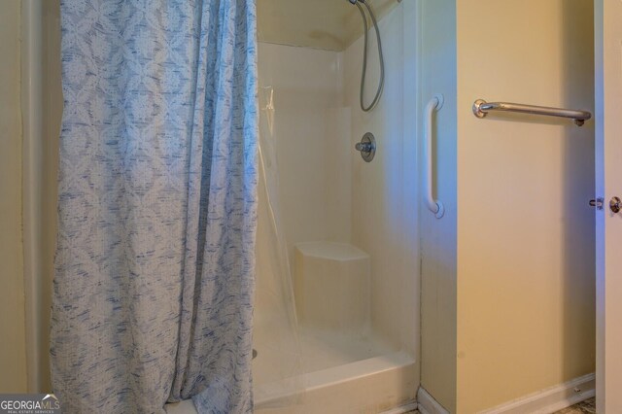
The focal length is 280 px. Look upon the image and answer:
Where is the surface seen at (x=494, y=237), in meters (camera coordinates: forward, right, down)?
(0.98, 0.65, 0.11)

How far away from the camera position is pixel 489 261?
0.97m

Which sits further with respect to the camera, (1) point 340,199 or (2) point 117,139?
(1) point 340,199

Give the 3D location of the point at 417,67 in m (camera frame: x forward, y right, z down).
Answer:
(1.08, 0.42, -0.54)

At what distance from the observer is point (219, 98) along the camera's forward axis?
2.73 ft

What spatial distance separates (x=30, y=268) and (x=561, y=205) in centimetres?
175

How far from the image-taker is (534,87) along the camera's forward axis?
1036 millimetres

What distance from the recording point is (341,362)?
1.24 metres

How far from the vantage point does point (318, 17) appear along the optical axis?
1522 mm

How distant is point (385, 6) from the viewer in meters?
1.27

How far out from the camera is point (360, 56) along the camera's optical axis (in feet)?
5.13

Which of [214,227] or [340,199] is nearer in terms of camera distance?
[214,227]

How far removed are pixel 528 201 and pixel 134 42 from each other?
55.2 inches

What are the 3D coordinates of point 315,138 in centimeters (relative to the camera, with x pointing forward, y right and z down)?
(176, 3, -44)

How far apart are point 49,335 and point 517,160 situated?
1.60 metres

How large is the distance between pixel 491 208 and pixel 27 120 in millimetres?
1378

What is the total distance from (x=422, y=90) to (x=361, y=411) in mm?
1212

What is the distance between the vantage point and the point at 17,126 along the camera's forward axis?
2.15ft

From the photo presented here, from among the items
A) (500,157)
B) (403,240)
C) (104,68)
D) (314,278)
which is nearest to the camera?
(104,68)

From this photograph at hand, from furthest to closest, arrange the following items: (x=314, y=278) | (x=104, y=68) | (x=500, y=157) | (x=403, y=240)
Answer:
(x=314, y=278), (x=403, y=240), (x=500, y=157), (x=104, y=68)

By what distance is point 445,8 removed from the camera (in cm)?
95

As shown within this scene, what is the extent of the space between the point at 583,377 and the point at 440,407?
26.8 inches

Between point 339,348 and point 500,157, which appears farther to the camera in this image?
point 339,348
